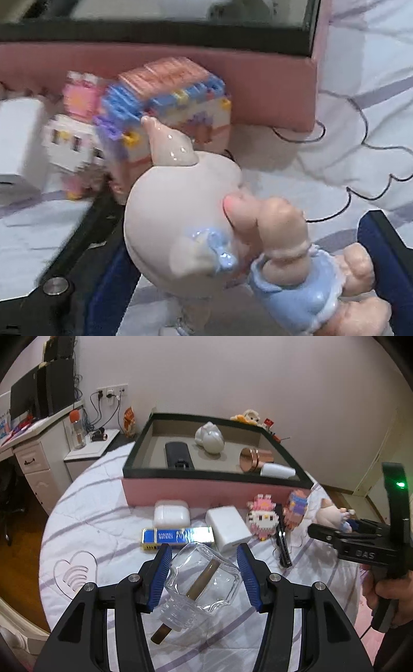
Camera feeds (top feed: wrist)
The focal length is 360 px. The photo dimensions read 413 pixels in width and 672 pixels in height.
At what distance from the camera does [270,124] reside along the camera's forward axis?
161 millimetres

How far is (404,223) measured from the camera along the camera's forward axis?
0.415ft

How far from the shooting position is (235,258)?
79 mm

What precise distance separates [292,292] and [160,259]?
0.106 feet

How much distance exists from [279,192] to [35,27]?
0.141 m

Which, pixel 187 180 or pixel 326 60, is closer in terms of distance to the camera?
pixel 187 180

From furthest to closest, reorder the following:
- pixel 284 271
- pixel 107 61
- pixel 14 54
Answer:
pixel 14 54 → pixel 107 61 → pixel 284 271

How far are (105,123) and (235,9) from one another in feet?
0.226

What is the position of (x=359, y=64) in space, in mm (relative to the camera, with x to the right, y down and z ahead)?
(78, -53, 166)

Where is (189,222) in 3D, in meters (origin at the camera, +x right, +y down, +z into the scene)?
(-0.004, 0.012, 0.081)

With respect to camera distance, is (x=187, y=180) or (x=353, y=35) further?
(x=353, y=35)

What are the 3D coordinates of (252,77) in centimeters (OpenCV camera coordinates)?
(1.8, -3.5, 13.5)

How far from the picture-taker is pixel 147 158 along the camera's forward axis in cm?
12.2

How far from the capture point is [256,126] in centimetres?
16.4

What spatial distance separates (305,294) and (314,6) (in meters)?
0.099

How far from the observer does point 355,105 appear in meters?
0.155

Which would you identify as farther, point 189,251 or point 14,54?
point 14,54

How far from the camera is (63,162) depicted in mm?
156

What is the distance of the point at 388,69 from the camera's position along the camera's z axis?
16.0 centimetres

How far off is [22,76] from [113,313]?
167mm

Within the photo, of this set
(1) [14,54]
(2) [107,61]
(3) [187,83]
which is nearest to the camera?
(3) [187,83]

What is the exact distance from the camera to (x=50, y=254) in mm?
157

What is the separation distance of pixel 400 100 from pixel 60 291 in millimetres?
160
